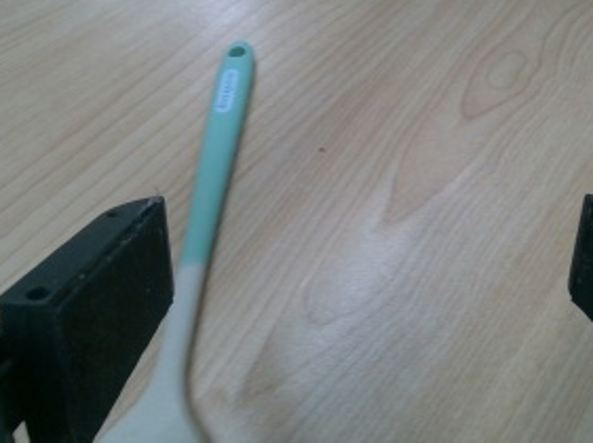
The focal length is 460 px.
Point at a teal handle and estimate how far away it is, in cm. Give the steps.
Pixel: (235, 70)
Opposite edges: (202, 150), (235, 157)
Size in the image = √((235 − 202)² + (157 − 150)²) = 34 px
Real size ≈ 1.3 cm
Depth = focal length × real size / size in the image = 460 × 1.3 / 34 = 17.6 cm
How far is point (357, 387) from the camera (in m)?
0.131
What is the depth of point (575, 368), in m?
0.128
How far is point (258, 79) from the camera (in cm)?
20.0
